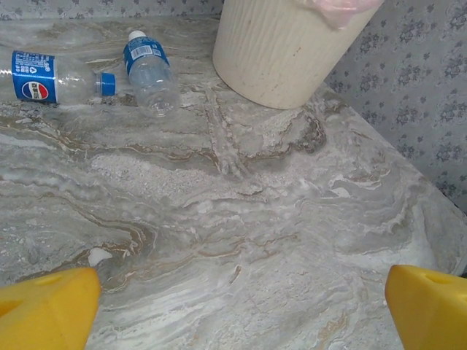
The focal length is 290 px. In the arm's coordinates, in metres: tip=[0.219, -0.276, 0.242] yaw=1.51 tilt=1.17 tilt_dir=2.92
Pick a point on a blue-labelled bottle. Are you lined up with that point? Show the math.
Blue-labelled bottle: pixel (31, 76)
Where the gripper would land if lowered vertically: below the picture
Offset right in the picture ≈ -0.204 m
Offset up in the picture ≈ 0.270 m
Picture right, in the arm's axes = (cos(yaw), sin(yaw)) = (cos(1.51), sin(1.51)) = (0.061, 0.998)
Picture up, in the arm's axes = (-sin(yaw), cos(yaw)) = (-0.998, 0.061)
Move = offset right * picture right + offset up * picture up = -0.204 * (0.061, 0.998) + 0.270 * (-0.998, 0.061) = (-0.282, -0.187) m
Target = tip + move = (0.219, -0.276) + (-0.282, -0.187) = (-0.063, -0.463) m
Length of the move = sqrt((-0.282)^2 + (-0.187)^2) = 0.338 m
Lined up (within 0.02 m)? 0.338 >= 0.02, so no
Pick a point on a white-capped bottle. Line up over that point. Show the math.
White-capped bottle: pixel (153, 82)
Where the gripper would land if lowered vertically: below the picture
Offset right in the picture ≈ -0.071 m
Offset up in the picture ≈ 0.323 m
Picture right, in the arm's axes = (cos(yaw), sin(yaw)) = (cos(1.51), sin(1.51)) = (0.061, 0.998)
Picture up, in the arm's axes = (-sin(yaw), cos(yaw)) = (-0.998, 0.061)
Move = offset right * picture right + offset up * picture up = -0.071 * (0.061, 0.998) + 0.323 * (-0.998, 0.061) = (-0.327, -0.051) m
Target = tip + move = (0.219, -0.276) + (-0.327, -0.051) = (-0.108, -0.327) m
Length of the move = sqrt((-0.327)^2 + (-0.051)^2) = 0.331 m
Lined up before the move (within 0.02 m)? 0.331 >= 0.02, so no
